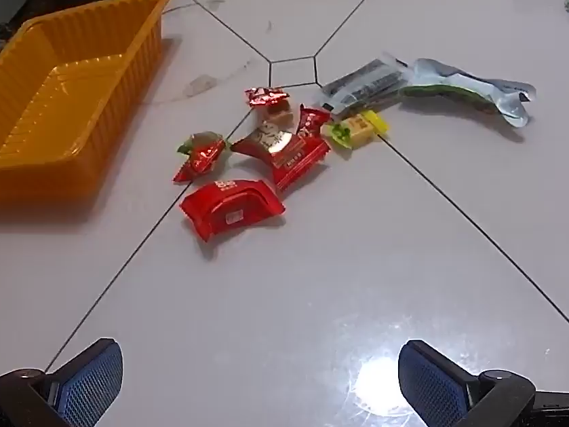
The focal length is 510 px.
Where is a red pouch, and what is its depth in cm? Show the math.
Location: (218, 207)
Opposite edges: (190, 218), (270, 189)
Size in pixels = √((270 − 190)² + (218 − 189)²) = 85 px
Real size ≈ 6.1 cm
Depth = focal length × real size / size in pixels = 510 × 6.1 / 85 = 36.6 cm
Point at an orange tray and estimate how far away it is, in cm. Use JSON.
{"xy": [37, 130], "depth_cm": 51.4}
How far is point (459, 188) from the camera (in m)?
0.353
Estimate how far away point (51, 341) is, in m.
0.347
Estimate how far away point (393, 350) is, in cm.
29.2
